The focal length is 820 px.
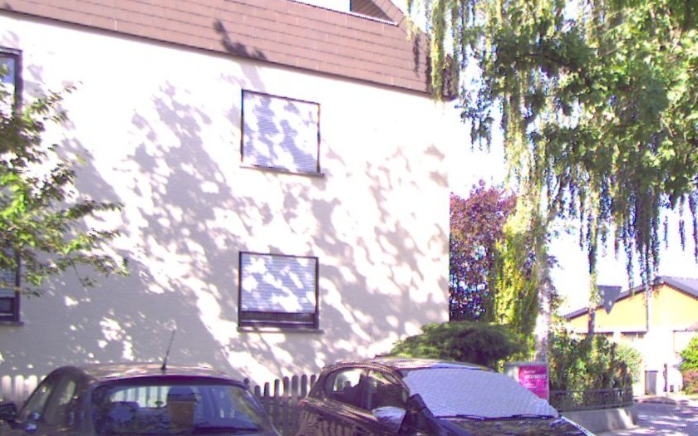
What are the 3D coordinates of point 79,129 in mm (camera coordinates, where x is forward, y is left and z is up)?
(13341, 4279, 1332)

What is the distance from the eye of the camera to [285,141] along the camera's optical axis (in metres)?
15.2

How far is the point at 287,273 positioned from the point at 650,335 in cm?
2602

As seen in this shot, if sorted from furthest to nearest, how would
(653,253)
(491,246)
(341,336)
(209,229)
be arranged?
(491,246), (653,253), (341,336), (209,229)

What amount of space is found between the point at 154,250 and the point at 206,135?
2.14m

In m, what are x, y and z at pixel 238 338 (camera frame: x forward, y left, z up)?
(14.21, 1.93, -2.02)

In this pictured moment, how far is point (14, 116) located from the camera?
937 cm

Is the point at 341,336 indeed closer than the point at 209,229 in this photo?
No

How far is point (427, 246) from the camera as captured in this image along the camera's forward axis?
16.4 metres

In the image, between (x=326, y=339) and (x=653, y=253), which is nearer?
(x=326, y=339)

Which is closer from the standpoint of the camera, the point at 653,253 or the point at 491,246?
the point at 653,253

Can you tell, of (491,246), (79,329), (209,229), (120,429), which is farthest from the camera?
(491,246)

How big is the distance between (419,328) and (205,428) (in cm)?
948

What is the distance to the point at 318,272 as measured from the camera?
1514 cm

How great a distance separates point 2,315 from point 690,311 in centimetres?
3042

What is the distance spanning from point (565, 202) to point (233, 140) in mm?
6341

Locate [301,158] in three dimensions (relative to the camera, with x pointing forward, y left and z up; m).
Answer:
(15.29, 0.87, 1.03)

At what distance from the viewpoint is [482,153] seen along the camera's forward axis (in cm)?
1528

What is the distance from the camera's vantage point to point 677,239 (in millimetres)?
14372

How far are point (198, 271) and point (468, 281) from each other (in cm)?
1254

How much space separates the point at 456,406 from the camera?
6.92m

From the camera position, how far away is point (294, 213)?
15.0 m

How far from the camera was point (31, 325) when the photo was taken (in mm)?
12615
